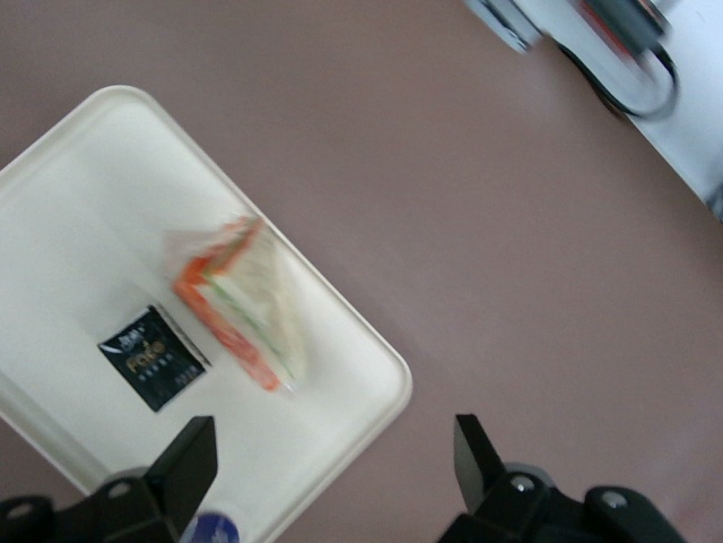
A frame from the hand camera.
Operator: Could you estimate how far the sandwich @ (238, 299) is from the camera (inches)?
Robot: 11.7
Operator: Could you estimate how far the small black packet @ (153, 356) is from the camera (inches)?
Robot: 13.7
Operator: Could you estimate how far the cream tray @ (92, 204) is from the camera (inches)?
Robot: 14.7
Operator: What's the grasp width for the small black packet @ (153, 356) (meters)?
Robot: 0.069
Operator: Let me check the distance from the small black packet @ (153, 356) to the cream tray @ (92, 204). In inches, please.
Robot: 5.7
